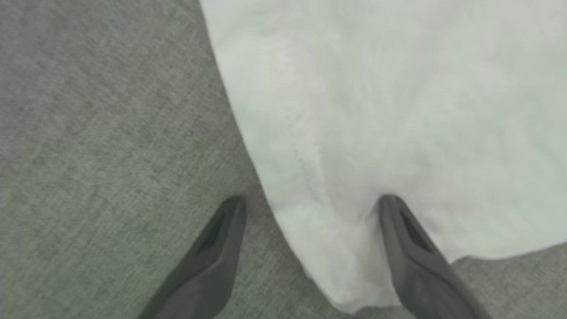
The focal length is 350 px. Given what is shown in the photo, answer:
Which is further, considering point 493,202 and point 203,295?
point 493,202

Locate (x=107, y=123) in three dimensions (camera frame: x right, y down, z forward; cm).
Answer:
(-4.3, -0.9, 8.5)

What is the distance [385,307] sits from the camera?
93 millimetres

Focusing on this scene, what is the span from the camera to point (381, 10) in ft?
0.283

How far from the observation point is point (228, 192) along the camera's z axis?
87 millimetres

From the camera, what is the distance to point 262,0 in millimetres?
83

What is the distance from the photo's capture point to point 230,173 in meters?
0.087

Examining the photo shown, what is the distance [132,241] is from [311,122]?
0.180 feet

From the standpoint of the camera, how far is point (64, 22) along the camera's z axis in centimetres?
8.3

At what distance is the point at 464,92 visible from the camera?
0.294ft

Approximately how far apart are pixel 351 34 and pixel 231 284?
0.069 metres

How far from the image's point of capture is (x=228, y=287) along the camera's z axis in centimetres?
8.2

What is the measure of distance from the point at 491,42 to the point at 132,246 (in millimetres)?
108

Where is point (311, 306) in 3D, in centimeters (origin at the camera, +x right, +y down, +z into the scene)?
(0.8, 4.0, 9.1)

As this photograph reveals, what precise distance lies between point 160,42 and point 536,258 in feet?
0.378

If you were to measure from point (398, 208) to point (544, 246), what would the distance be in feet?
0.145

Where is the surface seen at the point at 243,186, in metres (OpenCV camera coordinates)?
(-0.010, 0.007, 0.087)

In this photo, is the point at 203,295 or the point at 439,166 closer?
the point at 203,295

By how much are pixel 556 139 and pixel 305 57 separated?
0.241 ft

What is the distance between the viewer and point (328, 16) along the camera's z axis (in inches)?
3.36
